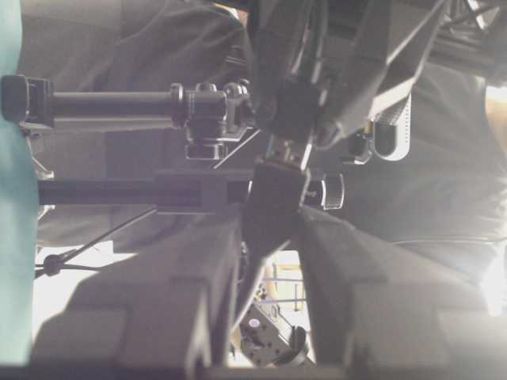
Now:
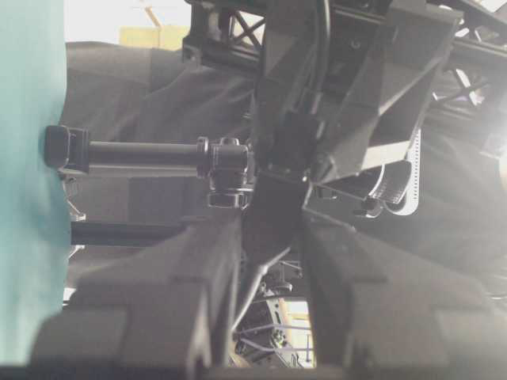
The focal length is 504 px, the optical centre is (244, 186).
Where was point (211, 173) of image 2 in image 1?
[188, 123]
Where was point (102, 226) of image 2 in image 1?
[72, 183]
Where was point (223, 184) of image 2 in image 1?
[200, 134]
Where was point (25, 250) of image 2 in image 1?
out of view
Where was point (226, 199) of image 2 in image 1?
[206, 151]
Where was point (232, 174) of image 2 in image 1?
[210, 123]
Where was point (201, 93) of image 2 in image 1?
[177, 37]
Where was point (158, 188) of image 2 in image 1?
[137, 140]
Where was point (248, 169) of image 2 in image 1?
[227, 116]
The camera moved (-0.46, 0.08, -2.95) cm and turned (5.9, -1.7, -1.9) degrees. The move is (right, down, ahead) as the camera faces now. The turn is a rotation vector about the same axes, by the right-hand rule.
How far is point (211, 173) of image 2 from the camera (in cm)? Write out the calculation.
Match in image 1: (188, 123)
Lens distortion: small
With the camera's turn undone = (188, 123) rotated by (-5.9, 1.7, 1.9) degrees = (205, 174)
Parallax in x = 205 − 211 = -6 px, too small to triangulate
Estimated depth ≈ 49.2 cm
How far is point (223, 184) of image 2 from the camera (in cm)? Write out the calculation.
Match in image 1: (200, 134)
Lens distortion: small
With the camera's turn undone = (200, 134) rotated by (-5.9, 1.7, 1.9) degrees = (216, 185)
Parallax in x = 216 − 223 = -7 px, too small to triangulate
Estimated depth ≈ 49.3 cm
